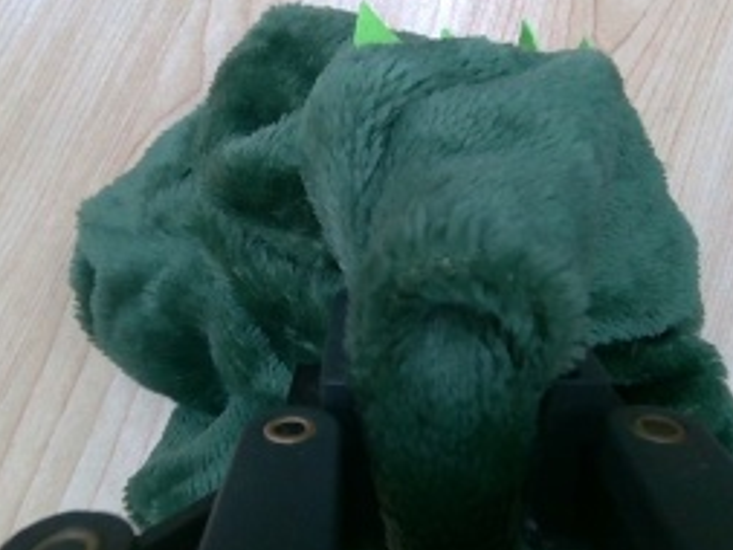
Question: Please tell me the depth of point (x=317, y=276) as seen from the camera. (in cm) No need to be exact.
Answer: 10 cm.

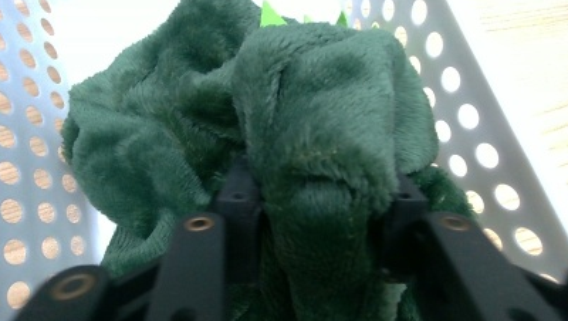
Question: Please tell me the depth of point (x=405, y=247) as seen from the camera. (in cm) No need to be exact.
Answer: 8 cm.

